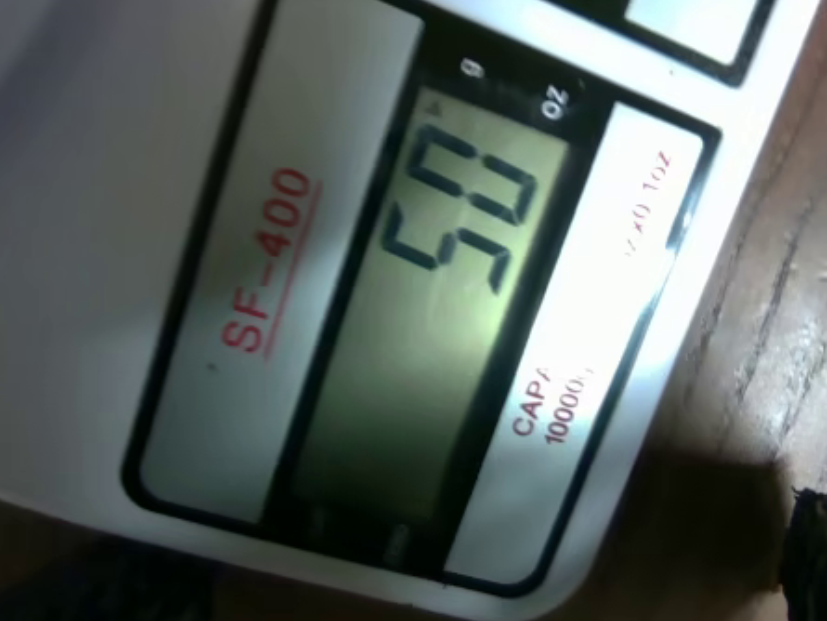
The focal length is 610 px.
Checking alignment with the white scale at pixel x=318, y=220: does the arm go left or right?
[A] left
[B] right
A
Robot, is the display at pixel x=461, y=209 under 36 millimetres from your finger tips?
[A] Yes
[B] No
B
